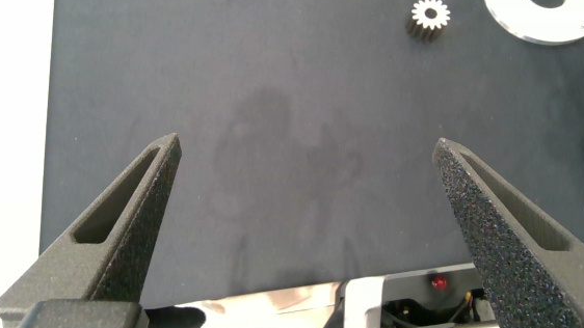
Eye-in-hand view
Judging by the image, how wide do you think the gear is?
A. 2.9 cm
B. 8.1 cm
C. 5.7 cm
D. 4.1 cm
D

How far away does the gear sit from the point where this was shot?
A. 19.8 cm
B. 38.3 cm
B

